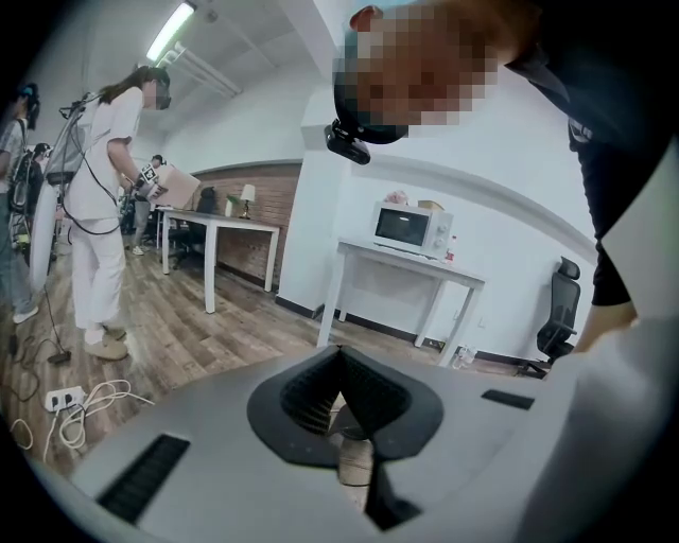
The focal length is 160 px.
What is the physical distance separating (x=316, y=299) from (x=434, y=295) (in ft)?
3.397

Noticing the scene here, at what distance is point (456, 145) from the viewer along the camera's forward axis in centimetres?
90.5

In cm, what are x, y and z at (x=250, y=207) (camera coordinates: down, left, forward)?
(-77.4, 109.6, 179.0)

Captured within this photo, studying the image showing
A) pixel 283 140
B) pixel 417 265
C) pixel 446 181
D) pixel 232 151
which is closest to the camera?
pixel 417 265

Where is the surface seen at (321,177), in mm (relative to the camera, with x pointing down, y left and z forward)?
(-782, 139, 1255)

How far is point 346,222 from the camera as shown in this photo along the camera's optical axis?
1415mm

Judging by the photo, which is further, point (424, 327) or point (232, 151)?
point (232, 151)

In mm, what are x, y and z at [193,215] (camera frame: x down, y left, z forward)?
(-425, 1154, 984)

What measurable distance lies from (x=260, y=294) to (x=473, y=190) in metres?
2.309

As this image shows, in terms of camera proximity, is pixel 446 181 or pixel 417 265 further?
pixel 446 181

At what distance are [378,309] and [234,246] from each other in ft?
6.496

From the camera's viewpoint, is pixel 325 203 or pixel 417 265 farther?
pixel 325 203

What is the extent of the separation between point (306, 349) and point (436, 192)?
5.237ft

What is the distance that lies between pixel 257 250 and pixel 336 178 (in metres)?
1.273

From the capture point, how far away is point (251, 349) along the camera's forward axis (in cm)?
87.9

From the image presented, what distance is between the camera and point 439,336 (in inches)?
49.89

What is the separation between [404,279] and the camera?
1310 mm

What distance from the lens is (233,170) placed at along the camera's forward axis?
183.5 centimetres

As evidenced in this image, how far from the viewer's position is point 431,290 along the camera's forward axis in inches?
49.27

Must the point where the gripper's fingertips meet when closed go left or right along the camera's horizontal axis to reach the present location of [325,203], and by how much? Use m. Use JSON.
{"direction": "left", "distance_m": 0.117}

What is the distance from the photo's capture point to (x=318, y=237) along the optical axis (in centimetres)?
132.6

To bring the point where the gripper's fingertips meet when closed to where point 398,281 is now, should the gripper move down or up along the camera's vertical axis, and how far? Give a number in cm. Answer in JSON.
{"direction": "down", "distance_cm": 5.7}

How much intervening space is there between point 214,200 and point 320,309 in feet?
7.668

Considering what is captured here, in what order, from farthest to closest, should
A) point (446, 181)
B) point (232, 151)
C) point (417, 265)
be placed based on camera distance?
1. point (232, 151)
2. point (446, 181)
3. point (417, 265)

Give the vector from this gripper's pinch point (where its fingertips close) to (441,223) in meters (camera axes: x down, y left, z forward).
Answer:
(-0.291, -0.529, 0.619)

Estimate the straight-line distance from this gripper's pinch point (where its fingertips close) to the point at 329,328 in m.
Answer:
0.939

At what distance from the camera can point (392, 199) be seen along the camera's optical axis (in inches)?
34.86
